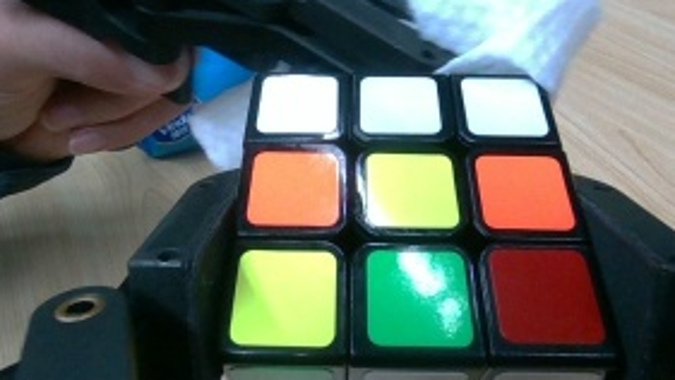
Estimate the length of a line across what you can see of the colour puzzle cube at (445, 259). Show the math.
Physical size ≈ 5.5 cm
Edge pixels: (235, 257), (595, 262)
Size in the image = √((595 - 235)² + (262 - 257)²) = 360 px
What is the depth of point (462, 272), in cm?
7.7
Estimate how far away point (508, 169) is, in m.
0.087
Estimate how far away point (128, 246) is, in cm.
27.1
